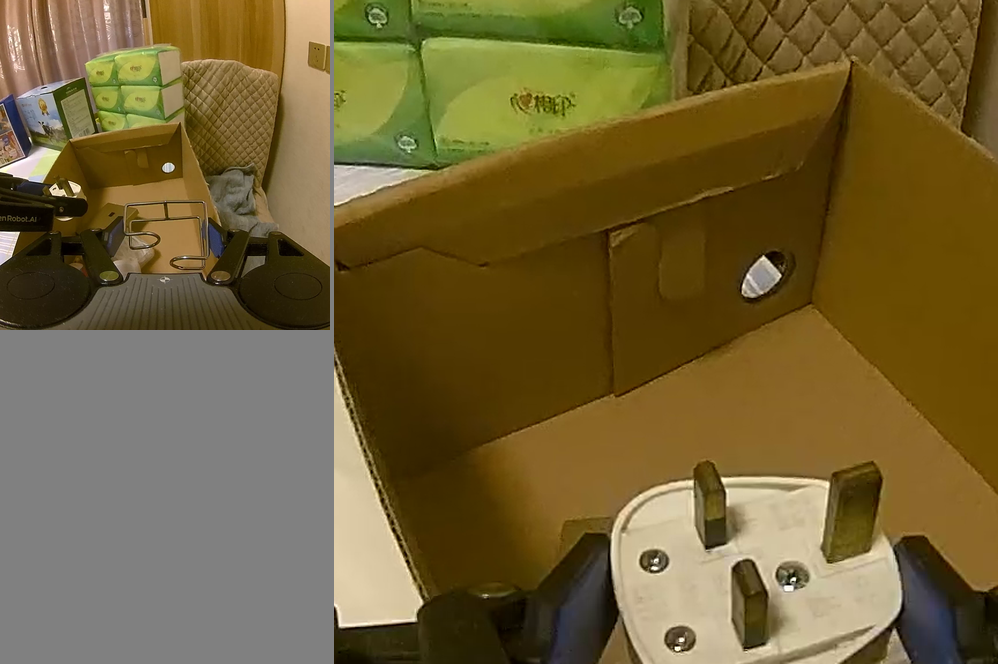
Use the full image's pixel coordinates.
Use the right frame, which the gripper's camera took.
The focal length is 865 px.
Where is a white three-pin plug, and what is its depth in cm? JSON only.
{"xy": [750, 593], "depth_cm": 12.0}
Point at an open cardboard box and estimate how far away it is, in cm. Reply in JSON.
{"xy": [963, 303], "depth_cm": 31.8}
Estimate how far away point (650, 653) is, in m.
0.125
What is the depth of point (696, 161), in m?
0.295
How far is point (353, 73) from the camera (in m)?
0.404
